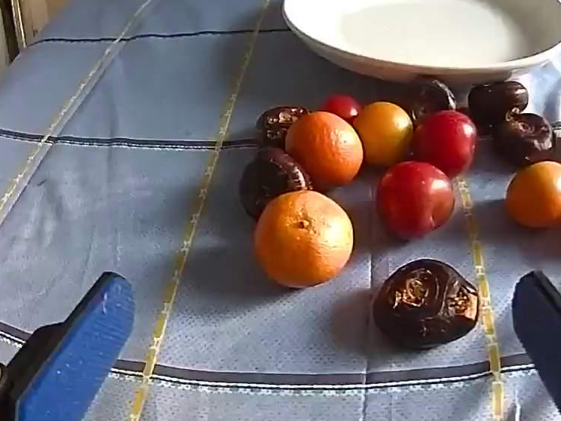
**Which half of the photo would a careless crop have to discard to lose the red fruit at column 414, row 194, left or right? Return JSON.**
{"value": "right"}

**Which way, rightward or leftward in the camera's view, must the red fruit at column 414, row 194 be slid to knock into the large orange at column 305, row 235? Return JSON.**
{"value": "leftward"}

